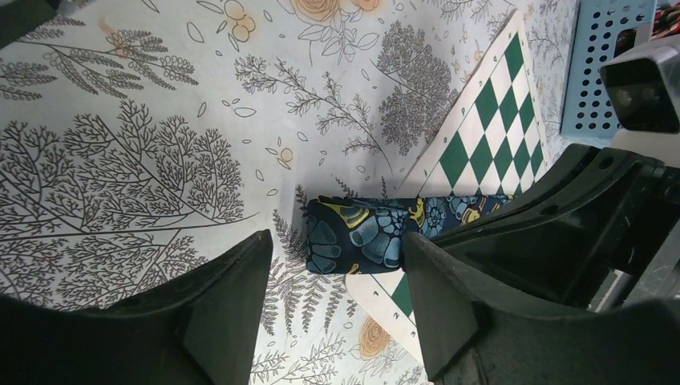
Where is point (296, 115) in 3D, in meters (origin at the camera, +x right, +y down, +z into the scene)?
(-0.024, -0.044, 0.186)

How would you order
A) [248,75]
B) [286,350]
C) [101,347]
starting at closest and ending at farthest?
[101,347], [248,75], [286,350]

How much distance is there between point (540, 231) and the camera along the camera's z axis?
175 mm

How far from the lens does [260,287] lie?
4.98 inches

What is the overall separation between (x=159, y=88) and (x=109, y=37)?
0.023 m

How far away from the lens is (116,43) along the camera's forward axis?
0.127 m

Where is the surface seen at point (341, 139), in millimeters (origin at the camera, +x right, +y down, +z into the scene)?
(0, -34, 211)

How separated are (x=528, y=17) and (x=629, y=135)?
0.804 ft

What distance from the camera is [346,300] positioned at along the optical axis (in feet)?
0.772

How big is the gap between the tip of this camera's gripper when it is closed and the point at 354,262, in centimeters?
4.1

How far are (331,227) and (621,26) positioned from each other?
1.646 ft

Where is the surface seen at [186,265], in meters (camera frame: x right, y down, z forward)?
(-0.071, 0.032, 0.157)

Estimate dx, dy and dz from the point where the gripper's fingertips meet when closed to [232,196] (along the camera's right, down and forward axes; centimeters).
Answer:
(-5.1, -1.9, 1.9)

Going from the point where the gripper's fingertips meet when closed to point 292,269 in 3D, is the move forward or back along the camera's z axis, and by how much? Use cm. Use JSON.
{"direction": "forward", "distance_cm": 5.0}

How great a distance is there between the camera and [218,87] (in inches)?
6.13

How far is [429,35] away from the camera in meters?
0.256

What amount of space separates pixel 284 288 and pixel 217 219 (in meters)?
0.059

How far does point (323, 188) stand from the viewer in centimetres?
20.7

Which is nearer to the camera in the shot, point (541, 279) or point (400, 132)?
point (541, 279)

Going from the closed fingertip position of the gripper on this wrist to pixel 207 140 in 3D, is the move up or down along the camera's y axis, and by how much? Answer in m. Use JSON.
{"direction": "up", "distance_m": 0.044}

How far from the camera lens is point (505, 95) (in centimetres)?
35.4

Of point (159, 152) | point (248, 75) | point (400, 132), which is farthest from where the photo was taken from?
point (400, 132)

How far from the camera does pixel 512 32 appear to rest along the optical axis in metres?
0.346

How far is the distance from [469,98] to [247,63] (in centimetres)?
21.4

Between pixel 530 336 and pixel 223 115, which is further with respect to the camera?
pixel 223 115

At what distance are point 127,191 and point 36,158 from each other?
0.030 metres

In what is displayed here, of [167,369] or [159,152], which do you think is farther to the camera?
[159,152]
